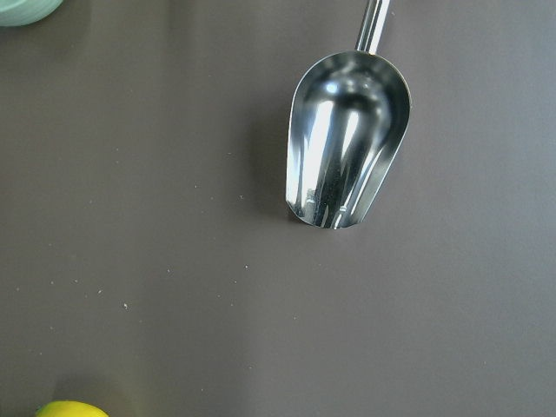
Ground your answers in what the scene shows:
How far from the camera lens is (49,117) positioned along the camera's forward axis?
15.01 inches

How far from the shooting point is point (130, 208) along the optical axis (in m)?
0.367

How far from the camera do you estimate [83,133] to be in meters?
0.378

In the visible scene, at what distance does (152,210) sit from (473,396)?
31.9 cm

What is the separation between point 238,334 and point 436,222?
19.8 centimetres

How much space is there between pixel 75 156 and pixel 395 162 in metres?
0.295

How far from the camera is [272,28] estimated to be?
38.1 centimetres

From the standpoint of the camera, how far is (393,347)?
0.340 m

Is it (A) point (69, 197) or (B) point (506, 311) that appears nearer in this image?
(B) point (506, 311)

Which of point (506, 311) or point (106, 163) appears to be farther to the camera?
point (106, 163)

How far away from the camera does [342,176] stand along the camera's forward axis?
0.345 m

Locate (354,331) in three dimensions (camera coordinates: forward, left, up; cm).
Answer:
(34.4, -6.4, -10.6)

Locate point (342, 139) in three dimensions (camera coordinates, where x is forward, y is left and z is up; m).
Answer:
(0.349, -0.055, 0.059)

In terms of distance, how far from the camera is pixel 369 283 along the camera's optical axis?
1.141ft

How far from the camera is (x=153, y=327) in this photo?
1.157ft

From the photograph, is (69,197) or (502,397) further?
(69,197)

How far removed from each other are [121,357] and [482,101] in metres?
0.394

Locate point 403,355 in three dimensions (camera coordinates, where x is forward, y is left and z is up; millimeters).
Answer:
(339, -105, -125)

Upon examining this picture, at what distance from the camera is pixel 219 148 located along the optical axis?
1.212 feet

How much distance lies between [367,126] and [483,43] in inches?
5.50

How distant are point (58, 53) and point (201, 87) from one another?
0.146m
